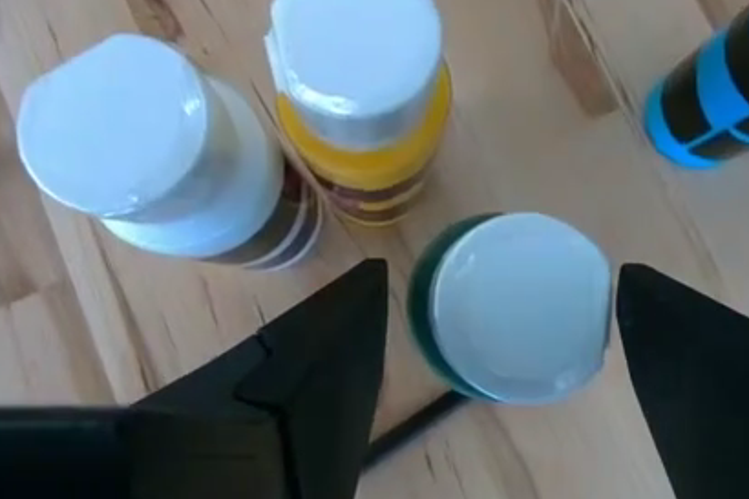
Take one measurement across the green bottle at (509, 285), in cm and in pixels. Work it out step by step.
Real size ≈ 2.7 cm
Edges: (509, 212), (509, 403)
Size in the image = 403 − 212 = 191 px
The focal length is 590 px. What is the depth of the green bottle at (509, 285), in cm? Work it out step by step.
Distance from the camera = focal length × real size ÷ size in the image = 590 × 2.7 ÷ 191 = 8.3 cm
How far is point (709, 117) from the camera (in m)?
0.161
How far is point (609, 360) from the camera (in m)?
0.182
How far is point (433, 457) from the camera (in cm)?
17.3
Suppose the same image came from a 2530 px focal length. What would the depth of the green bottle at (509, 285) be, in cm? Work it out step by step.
Distance from the camera = focal length × real size ÷ size in the image = 2530 × 2.7 ÷ 191 = 35.8 cm
